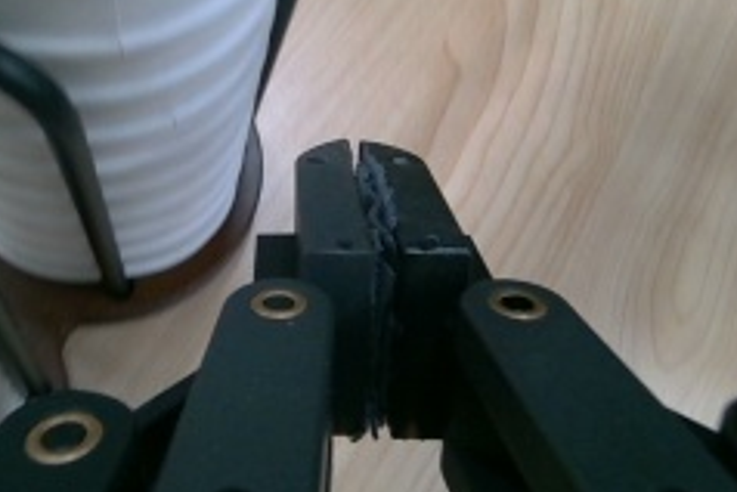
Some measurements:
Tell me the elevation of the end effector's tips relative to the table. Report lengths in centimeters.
11.3 cm
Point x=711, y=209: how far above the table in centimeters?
0.0 cm
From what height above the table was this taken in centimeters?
21.4 cm
